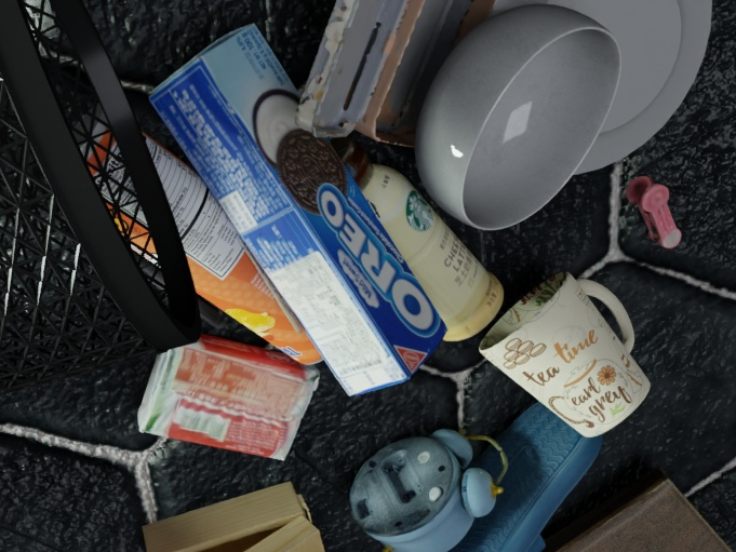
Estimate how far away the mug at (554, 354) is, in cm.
71.2
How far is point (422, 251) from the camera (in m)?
0.634
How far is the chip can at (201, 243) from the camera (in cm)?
63.4
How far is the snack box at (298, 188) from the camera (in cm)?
60.1
